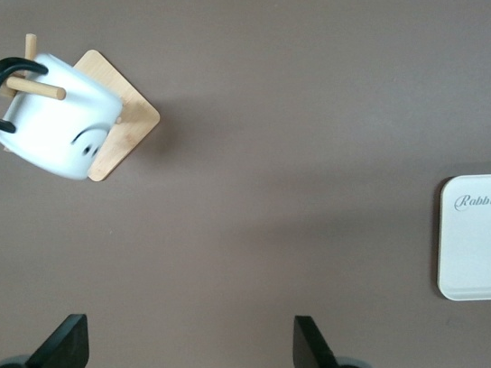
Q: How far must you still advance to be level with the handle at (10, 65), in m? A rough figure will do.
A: approximately 0.12 m
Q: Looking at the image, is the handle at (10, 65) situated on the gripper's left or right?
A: left
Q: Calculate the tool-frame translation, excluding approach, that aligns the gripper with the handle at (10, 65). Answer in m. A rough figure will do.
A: left by 0.15 m, up by 0.16 m
